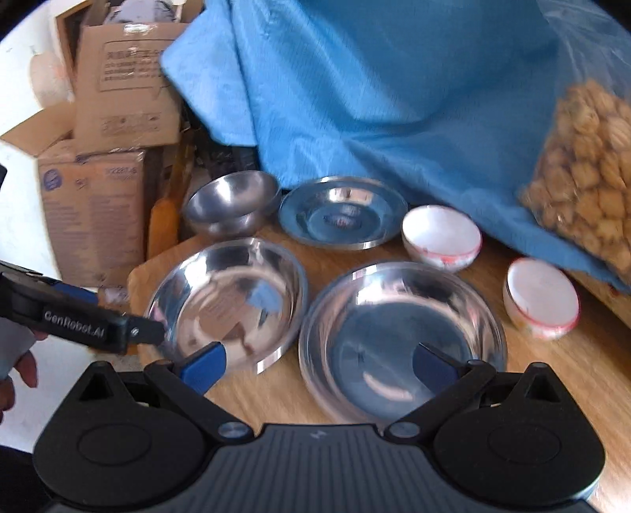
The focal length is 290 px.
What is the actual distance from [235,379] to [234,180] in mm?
262

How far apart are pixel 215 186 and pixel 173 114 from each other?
0.135 m

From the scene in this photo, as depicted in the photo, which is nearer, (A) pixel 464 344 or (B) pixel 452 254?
(A) pixel 464 344

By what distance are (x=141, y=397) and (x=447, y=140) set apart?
37.9 centimetres

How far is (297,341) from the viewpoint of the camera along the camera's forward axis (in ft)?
0.823

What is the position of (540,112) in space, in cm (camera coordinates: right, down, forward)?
(23.6, -16.8, 21.3)

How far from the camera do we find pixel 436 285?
24.3 centimetres

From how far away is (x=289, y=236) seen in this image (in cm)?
35.2

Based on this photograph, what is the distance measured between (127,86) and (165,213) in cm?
20.3

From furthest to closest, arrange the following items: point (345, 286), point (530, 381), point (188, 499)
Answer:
point (345, 286) > point (530, 381) > point (188, 499)

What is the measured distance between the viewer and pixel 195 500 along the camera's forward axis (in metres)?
0.034

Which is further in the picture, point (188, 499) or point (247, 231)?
point (247, 231)

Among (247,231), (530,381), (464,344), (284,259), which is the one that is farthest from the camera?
(247,231)

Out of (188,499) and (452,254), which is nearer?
(188,499)

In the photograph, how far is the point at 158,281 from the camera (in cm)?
32.5

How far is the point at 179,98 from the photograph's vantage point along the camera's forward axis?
33.4cm

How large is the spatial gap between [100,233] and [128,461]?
20.35 inches

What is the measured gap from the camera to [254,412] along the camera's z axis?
0.208m

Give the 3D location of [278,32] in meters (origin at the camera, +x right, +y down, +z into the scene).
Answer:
(-0.050, -0.288, 0.271)

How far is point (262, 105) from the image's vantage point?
12.66 inches

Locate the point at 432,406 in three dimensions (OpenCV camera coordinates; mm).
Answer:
(28, 34, 64)

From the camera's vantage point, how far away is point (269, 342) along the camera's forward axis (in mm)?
240

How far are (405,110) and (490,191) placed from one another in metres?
0.156
